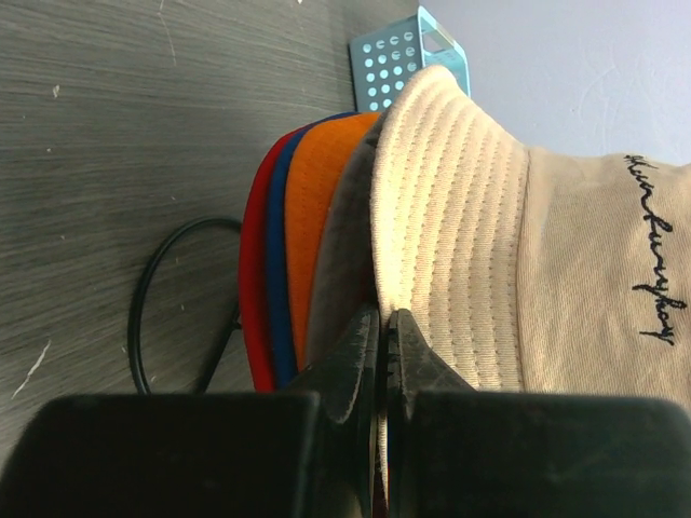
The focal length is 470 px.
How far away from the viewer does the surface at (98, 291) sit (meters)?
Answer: 0.232 m
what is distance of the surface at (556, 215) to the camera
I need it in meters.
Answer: 0.168 m
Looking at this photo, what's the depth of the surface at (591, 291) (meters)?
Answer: 0.153 m
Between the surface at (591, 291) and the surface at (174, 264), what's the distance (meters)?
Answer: 0.217 m
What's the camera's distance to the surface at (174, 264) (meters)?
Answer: 0.273 m
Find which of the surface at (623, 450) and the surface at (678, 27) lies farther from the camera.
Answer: the surface at (678, 27)
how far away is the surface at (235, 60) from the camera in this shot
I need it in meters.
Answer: 0.333 m
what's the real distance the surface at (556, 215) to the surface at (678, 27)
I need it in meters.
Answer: 0.664 m
